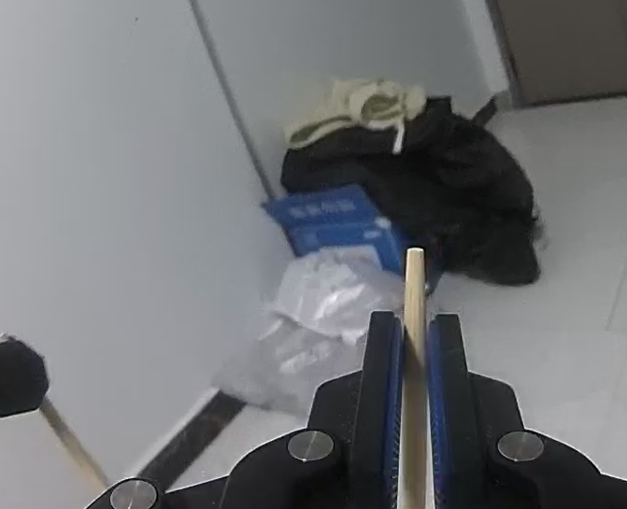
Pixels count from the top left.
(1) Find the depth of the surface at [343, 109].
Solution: From the lens, the surface at [343, 109] is about 53 inches away.
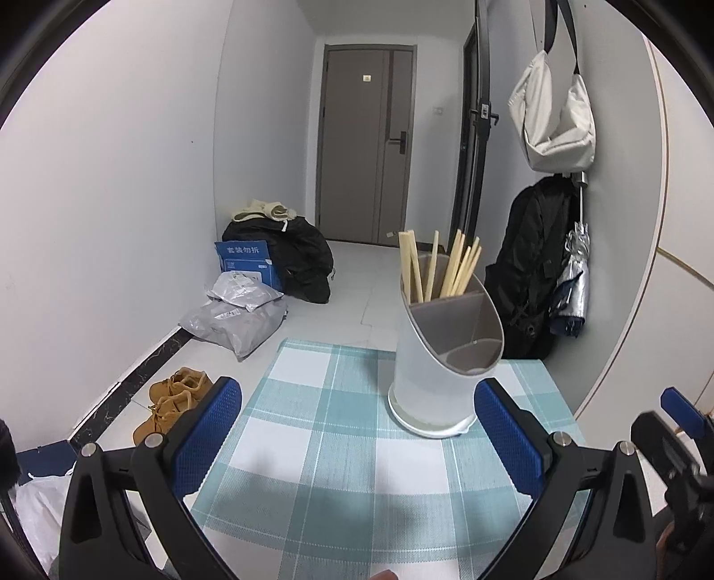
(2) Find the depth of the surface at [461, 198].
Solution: From the lens, the surface at [461, 198] is about 79 inches away.
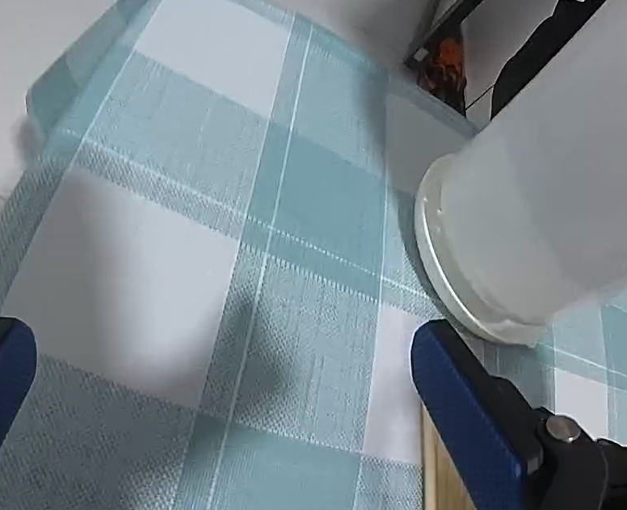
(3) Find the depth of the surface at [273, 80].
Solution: From the lens, the surface at [273, 80] is about 10 inches away.
